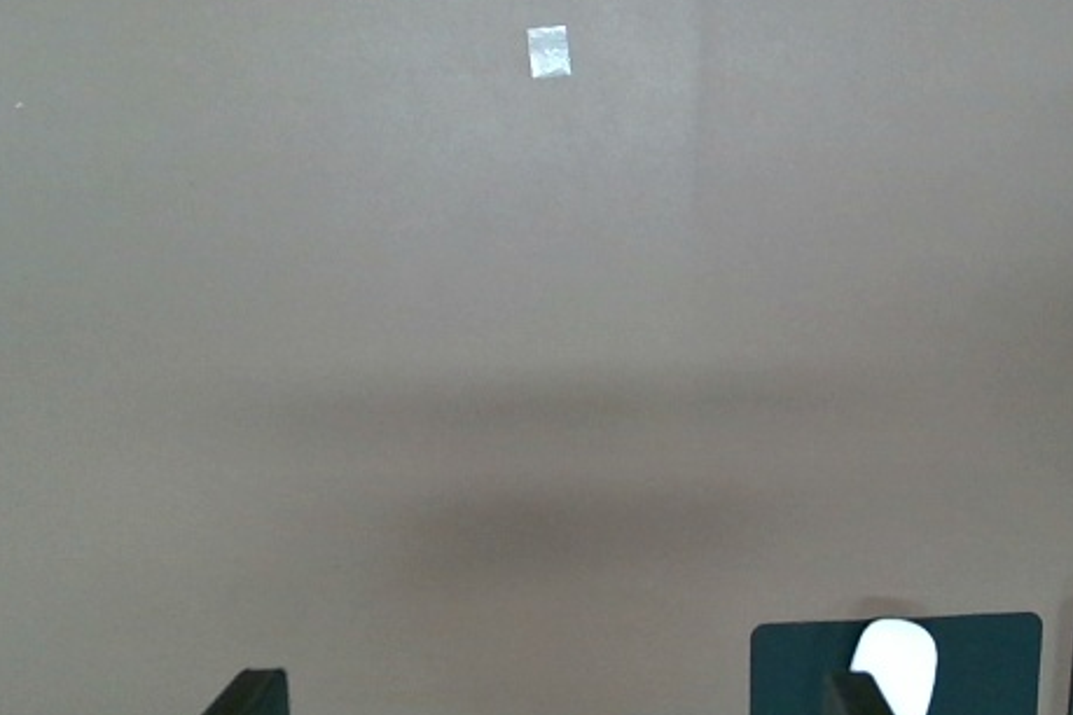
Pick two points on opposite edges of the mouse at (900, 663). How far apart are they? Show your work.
Physical size: about 7.0 cm
Edge pixels: (868, 624), (931, 699)
Apparent size = sqrt((931 - 868)^2 + (699 - 624)^2) = 98 px
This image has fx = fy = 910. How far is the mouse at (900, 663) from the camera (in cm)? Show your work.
Depth = focal length * physical size / apparent size = 910 * 7.0 / 98 = 65.0 cm
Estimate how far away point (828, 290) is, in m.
0.587
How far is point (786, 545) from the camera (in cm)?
61.6
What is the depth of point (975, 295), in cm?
59.2
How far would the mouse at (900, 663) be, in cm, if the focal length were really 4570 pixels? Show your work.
Depth = focal length * physical size / apparent size = 4570 * 7.0 / 98 = 326.4 cm
